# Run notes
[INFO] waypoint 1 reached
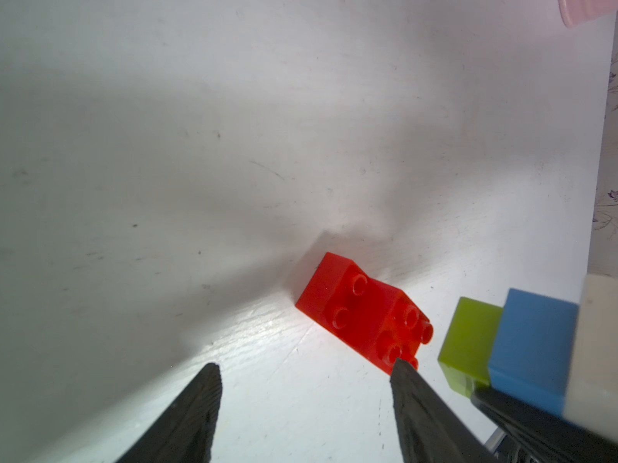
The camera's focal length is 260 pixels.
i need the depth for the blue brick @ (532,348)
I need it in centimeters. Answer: 9.6
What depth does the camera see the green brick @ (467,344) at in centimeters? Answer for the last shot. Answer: 11.7
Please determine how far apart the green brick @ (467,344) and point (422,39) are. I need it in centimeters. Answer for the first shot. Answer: 16.0
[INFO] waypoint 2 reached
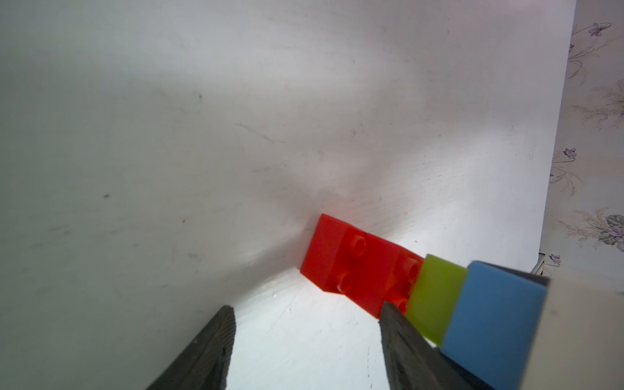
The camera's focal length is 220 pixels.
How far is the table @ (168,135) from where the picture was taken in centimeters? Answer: 7.4
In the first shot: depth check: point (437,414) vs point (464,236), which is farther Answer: point (464,236)
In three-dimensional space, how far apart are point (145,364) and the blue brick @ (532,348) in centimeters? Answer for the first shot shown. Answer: 14.3
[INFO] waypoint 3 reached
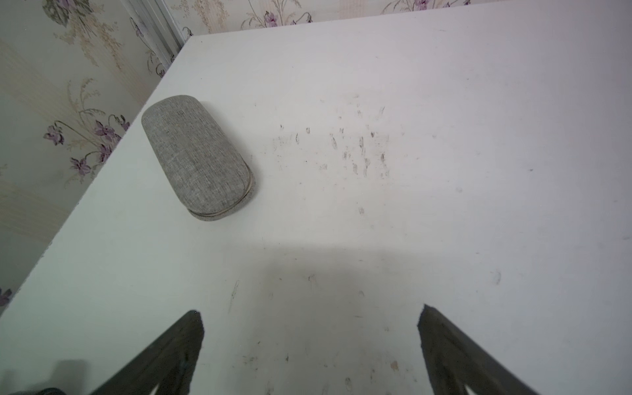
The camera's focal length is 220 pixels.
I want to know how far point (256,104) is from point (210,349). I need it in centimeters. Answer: 23.5
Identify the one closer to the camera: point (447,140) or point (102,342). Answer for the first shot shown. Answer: point (102,342)
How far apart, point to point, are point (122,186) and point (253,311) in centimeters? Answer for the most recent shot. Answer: 20.0
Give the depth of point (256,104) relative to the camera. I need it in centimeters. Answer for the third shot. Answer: 27.0
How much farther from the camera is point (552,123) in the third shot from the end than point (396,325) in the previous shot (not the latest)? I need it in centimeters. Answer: 20.6
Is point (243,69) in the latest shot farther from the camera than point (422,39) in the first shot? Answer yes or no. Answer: Yes.
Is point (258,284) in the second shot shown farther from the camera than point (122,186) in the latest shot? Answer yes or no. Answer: No.
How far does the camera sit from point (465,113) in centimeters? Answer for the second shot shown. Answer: 18.7
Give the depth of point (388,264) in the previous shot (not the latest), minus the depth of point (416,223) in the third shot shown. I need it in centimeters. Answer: -6.7
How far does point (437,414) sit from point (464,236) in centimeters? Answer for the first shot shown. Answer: 16.9
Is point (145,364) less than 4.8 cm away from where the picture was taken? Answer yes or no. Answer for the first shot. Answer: No.
